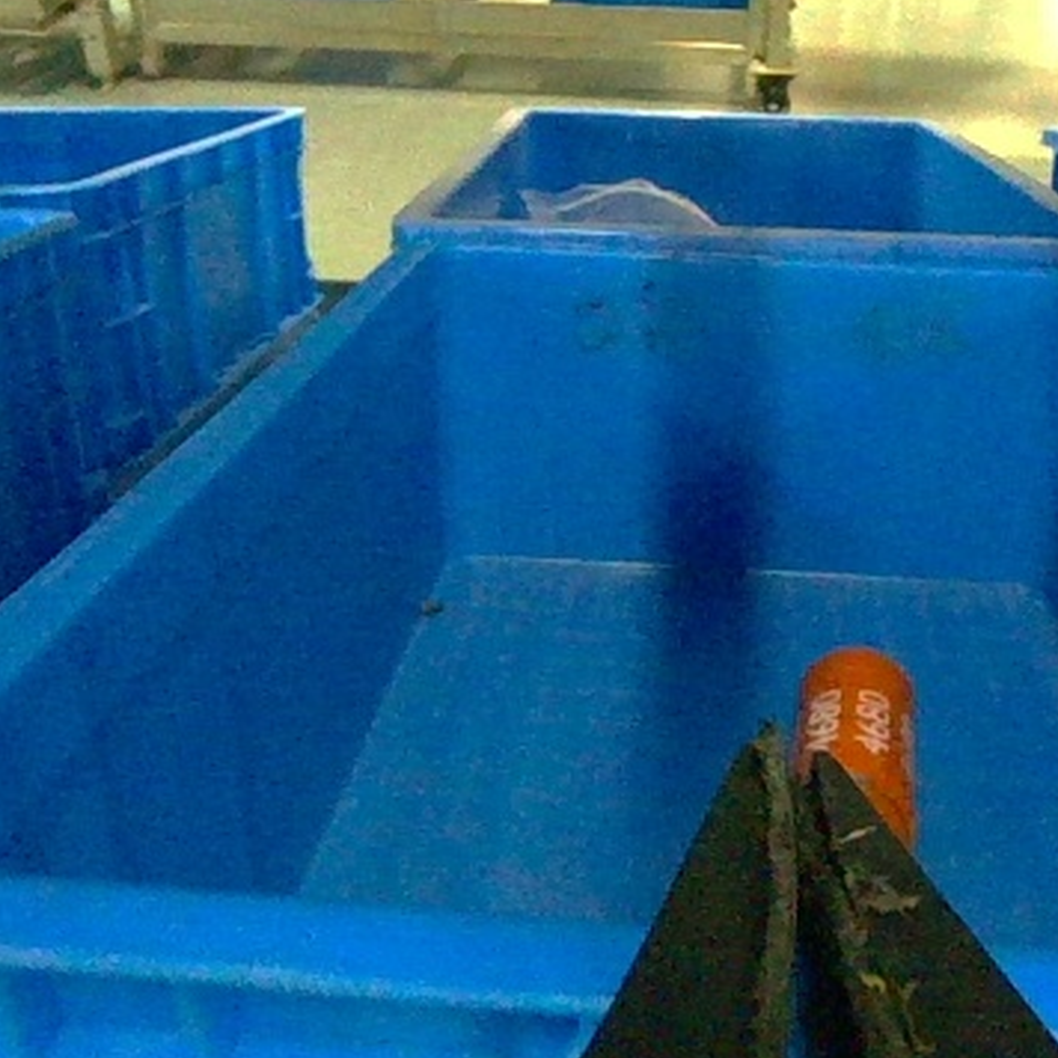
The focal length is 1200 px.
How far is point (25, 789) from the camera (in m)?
0.211
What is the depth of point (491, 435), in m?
0.559
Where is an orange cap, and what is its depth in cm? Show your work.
Pixel: (860, 723)
Opposite edges: (800, 747), (913, 747)
Size in the image = 913 − 800 = 113 px
Actual size ≈ 3.7 cm
Depth = focal length × actual size / size in the image = 1200 × 3.7 / 113 = 39.3 cm
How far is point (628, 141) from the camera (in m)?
0.940
